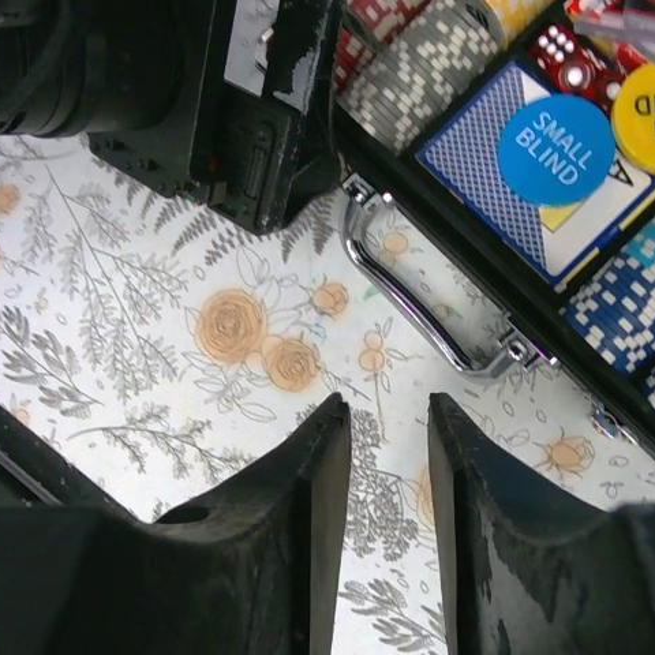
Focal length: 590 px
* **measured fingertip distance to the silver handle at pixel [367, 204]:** 15 cm
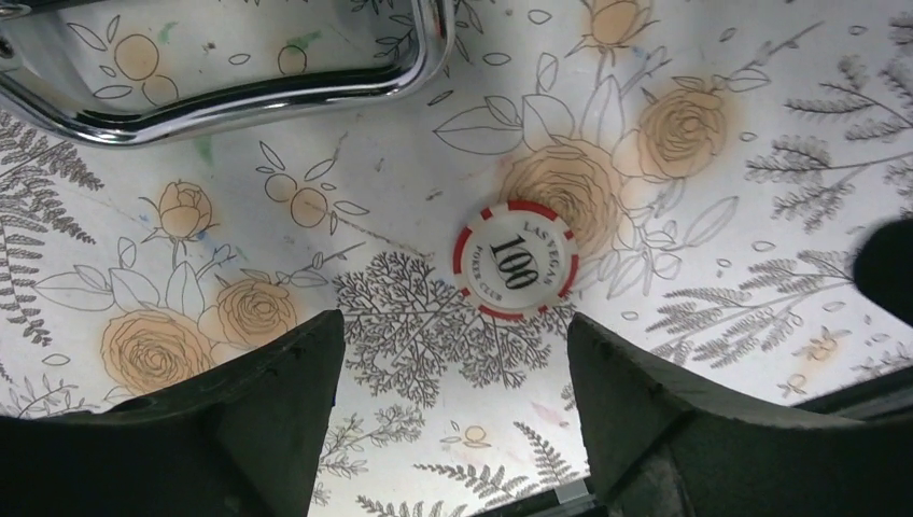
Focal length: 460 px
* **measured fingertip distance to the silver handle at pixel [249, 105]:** 9 cm
